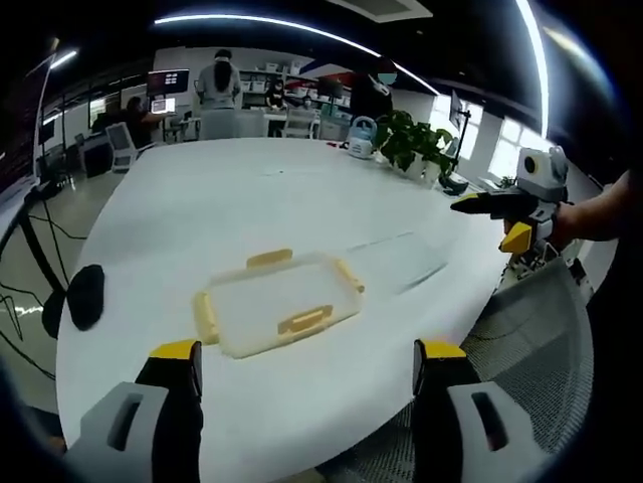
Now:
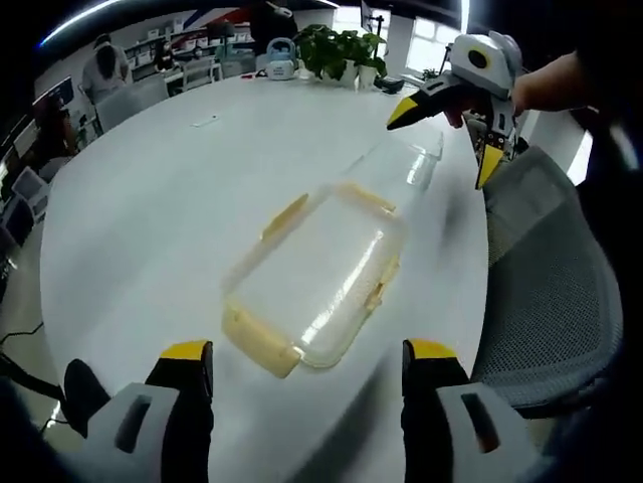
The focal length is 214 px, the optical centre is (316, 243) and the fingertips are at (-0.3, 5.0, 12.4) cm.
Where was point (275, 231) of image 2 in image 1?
[257, 266]
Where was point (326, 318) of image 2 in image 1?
[252, 330]
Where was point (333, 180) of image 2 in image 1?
[330, 252]
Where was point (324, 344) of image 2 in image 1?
[239, 343]
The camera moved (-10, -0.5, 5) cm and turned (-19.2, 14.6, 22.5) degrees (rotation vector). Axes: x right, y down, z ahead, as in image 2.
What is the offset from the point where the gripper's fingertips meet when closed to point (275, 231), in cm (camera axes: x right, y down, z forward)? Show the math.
Match in image 1: (257, 266)
Lens distortion: small
Without the rotation = (257, 266) rotated by (19.2, -14.6, -22.5) degrees = (194, 229)
Disparity in x = 194 - 275 = -81 px
Pixels from centre = 194 - 316 = -122 px
Depth = (focal length * move right - pixels from centre * move ahead) / disparity = (214 * (-10) - (-122) * 5) / (-81) = (-2140 - (-610)) / (-81) = -1530 / (-81) = 18.9 cm
Right of the camera = (x - centre x) * depth / focal length = (275 - 316) * 18.9 / 214 = -3.6 cm
Down from the camera = (y - centre y) * depth / focal length = (231 - 243) * 18.9 / 214 = -1.1 cm
Offset = (right, down, depth) - fingertips = (-3.6, -1.1, 18.9) - (-0.3, 5.0, 12.4) = (-3.3, -6.1, 6.5) cm
Between the fingers? no
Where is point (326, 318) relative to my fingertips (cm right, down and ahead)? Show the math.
Match in image 1: (252, 330)
Lens distortion: small
Without the rotation = (252, 330) rotated by (19.2, -14.6, -22.5) degrees = (223, 287)
Disparity in x = 223 - 326 = -103 px
Pixels from centre = 223 - 316 = -93 px
Depth = (focal length * move right - pixels from centre * move ahead) / disparity = (214 * (-10) - (-93) * 5) / (-103) = (-2140 - (-465)) / (-103) = -1675 / (-103) = 16.3 cm
Right of the camera ≈ 0.7 cm
Down from the camera ≈ 6.0 cm
Offset = (right, down, depth) - fingertips = (0.7, 6.0, 16.3) - (-0.3, 5.0, 12.4) = (1.0, 1.0, 3.9) cm
Between the fingers? no
